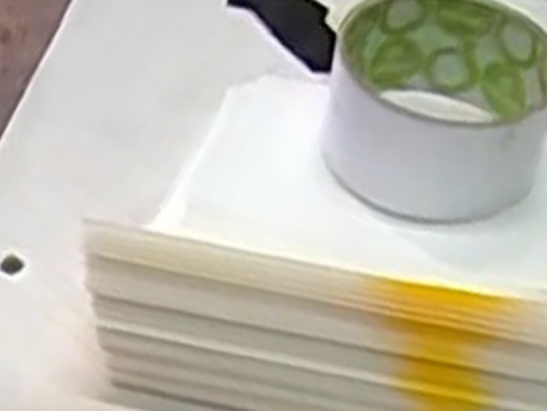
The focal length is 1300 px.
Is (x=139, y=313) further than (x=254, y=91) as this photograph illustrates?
No

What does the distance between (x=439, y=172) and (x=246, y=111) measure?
0.333ft

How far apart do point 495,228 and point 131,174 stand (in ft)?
0.486

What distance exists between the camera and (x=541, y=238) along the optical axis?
0.461m

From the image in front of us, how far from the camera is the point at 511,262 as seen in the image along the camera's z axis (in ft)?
1.508

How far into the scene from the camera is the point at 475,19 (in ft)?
1.660

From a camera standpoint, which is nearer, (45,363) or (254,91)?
(45,363)

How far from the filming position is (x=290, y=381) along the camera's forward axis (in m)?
0.408

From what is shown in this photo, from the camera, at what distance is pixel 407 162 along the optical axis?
0.472 m

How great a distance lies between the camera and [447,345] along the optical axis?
387 mm

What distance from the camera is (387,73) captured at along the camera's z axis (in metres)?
0.536

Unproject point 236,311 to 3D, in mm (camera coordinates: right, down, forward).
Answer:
(-11, 33, 403)

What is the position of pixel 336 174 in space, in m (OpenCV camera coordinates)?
(0.024, -0.012, 0.493)

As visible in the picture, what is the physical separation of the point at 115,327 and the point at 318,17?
0.263 m

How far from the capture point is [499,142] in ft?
1.451

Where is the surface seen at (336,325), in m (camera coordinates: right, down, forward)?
(0.019, 0.037, 0.395)

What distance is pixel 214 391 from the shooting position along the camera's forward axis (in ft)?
1.381

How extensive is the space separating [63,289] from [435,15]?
7.11 inches

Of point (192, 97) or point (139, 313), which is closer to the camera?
point (139, 313)

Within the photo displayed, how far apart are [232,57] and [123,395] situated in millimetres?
221

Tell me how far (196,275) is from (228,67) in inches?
8.26
